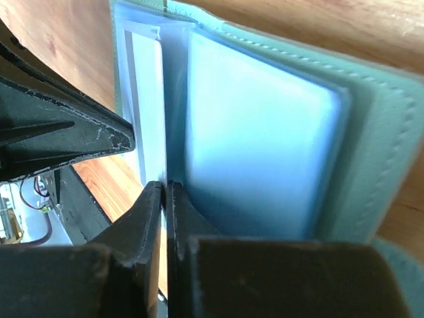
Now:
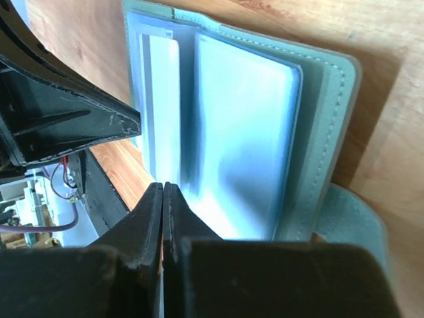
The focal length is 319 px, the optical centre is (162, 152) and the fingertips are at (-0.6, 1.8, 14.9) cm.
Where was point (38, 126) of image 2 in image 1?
[9, 141]
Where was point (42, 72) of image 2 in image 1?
[16, 75]
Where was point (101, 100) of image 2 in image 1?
[87, 110]
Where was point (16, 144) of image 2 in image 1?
out of view
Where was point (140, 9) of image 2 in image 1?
out of view
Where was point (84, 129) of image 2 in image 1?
[65, 143]
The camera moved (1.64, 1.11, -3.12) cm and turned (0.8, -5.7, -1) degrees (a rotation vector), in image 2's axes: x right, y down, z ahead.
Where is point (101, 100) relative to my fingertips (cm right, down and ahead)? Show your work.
Match in image 1: (87, 110)
Lens distortion: small
With the camera's turn undone = (87, 110) rotated by (-0.8, 5.7, 1) degrees = (121, 114)
Parallax in x = 121 − 101 = 20 px
Pixels from centre = 121 − 162 = -41 px
Depth = (focal length × move right − pixels from centre × move ahead) / parallax = (319 × 1.64 − (-41) × (-3.12)) / 20 = (523.16 − 127.92) / 20 = 395.24 / 20 = 19.8 cm
Right of the camera = (x − centre x) × depth / focal length = (101 − 162) × 19.8 / 319 = -3.8 cm
Down from the camera = (y − centre y) × depth / focal length = (100 − 152) × 19.8 / 319 = -3.2 cm
Offset = (right, down, depth) − fingertips = (-3.8, -3.2, 19.8) − (-0.6, 1.8, 14.9) = (-3.2, -5.0, 4.9) cm
Is that point where the fingertips would close? no
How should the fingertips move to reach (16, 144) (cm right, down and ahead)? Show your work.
Match in image 1: out of view, so can't triangulate
Estimated depth ≈ 19.9 cm
Right of the camera = (x − centre x) × depth / focal length = (16 − 162) × 19.9 / 319 = -9.1 cm
Down from the camera = (y − centre y) × depth / focal length = (144 − 152) × 19.9 / 319 = -0.5 cm
Offset = (right, down, depth) − fingertips = (-9.1, -0.5, 19.9) − (-0.6, 1.8, 14.9) = (-8.5, -2.3, 5.0) cm
Is that point where the fingertips would close? no
